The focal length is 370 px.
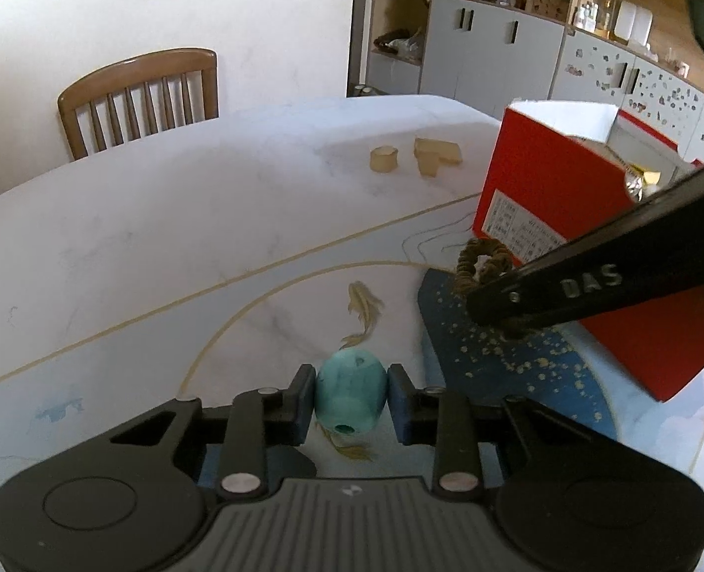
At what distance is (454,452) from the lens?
71mm

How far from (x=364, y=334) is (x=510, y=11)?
2280mm

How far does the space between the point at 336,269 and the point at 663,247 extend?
0.20m

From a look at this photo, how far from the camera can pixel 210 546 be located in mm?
42

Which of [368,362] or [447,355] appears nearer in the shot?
[368,362]

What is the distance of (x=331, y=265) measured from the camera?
0.25 meters

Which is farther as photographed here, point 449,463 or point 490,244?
point 490,244

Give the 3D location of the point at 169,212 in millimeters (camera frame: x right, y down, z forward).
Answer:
(-153, -62, 282)

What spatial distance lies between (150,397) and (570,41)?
2188mm

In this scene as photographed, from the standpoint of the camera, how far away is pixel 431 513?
50 millimetres

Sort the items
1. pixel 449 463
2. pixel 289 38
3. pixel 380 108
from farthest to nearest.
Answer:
pixel 289 38, pixel 380 108, pixel 449 463

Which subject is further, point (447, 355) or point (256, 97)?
point (256, 97)

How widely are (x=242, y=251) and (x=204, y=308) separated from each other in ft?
0.18

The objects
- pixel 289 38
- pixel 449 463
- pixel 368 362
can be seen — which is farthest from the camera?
pixel 289 38

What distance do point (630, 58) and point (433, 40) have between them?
1.36 m

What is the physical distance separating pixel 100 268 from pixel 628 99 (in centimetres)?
206.8

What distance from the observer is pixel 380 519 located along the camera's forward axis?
0.05 m

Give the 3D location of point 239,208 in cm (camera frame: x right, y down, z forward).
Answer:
(-9.2, -6.4, 29.0)

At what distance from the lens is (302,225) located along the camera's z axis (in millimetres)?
279

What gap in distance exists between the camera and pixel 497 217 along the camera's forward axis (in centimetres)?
26.1

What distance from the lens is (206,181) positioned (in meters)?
0.32

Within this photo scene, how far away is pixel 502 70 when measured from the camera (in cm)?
180.8

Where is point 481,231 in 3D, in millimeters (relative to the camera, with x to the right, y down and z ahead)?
(102, -43, 280)
